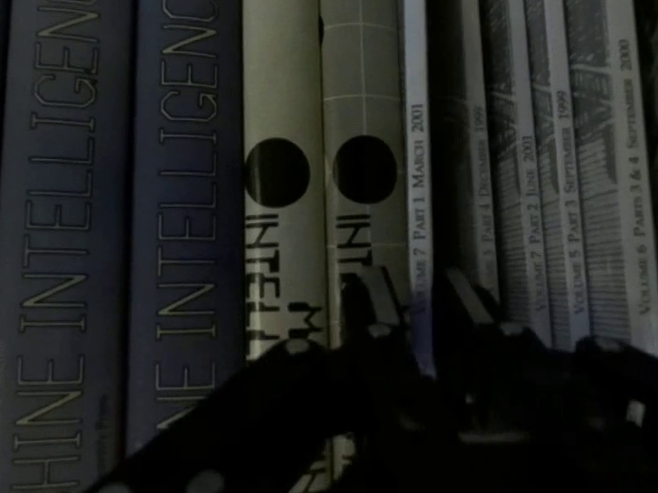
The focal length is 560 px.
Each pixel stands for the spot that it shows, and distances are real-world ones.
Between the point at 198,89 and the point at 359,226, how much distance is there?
7.0 cm

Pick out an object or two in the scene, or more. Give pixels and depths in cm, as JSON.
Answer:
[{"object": "thin white volume", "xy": [419, 143], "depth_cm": 16.2}]

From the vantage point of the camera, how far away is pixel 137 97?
18.1 centimetres

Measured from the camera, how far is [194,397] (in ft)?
0.584

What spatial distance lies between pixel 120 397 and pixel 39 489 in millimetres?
34

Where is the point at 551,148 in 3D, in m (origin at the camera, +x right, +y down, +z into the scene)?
(0.063, -0.028, 0.163)

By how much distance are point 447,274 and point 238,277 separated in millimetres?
69

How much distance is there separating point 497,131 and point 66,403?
156 millimetres

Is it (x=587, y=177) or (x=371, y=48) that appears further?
(x=371, y=48)

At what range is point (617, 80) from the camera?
15.2 cm

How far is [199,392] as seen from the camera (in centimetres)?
17.8

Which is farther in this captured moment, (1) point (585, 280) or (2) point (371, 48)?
(2) point (371, 48)

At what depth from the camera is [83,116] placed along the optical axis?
0.577 ft

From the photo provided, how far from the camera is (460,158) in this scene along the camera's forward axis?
17.5 centimetres

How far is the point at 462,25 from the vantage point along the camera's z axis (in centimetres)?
17.5

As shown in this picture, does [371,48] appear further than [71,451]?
Yes

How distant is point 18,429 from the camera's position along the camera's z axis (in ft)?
0.543

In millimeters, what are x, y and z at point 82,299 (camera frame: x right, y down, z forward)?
(-77, 17, 172)
